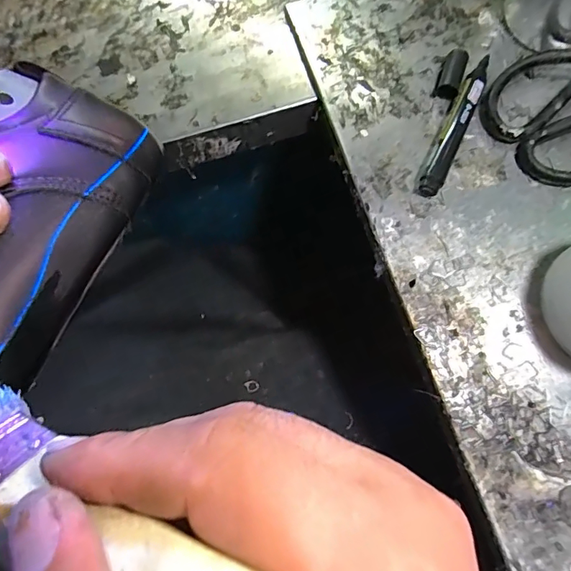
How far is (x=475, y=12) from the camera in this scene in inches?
15.15

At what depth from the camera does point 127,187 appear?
21.9 cm

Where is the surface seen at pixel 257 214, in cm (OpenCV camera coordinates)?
(-3.4, -8.6, 55.8)

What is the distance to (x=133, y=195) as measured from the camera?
222mm

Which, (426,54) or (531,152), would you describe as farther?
(426,54)

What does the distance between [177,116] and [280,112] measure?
0.273 ft

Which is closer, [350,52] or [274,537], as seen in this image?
[274,537]

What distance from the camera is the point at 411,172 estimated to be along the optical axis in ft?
1.13

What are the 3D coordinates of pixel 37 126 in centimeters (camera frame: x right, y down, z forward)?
(-11.1, -7.1, 20.6)

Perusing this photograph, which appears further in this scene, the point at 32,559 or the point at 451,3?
the point at 451,3

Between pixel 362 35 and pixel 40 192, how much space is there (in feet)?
0.99

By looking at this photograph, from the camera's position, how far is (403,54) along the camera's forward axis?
0.37 m

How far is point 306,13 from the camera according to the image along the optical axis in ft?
1.28

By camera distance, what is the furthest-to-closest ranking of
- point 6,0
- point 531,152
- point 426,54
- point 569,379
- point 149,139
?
point 6,0 > point 426,54 > point 531,152 > point 569,379 > point 149,139

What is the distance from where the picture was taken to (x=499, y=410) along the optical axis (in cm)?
29.2

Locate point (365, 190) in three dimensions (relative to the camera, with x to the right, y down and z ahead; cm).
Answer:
(5.9, -7.0, 34.0)

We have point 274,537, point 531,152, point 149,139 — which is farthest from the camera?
point 531,152

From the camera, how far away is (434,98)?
0.36m

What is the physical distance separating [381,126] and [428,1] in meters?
0.13

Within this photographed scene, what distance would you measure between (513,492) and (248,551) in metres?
0.26

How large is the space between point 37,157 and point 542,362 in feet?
1.02

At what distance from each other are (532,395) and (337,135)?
228 millimetres

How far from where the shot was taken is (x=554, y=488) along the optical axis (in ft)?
0.92
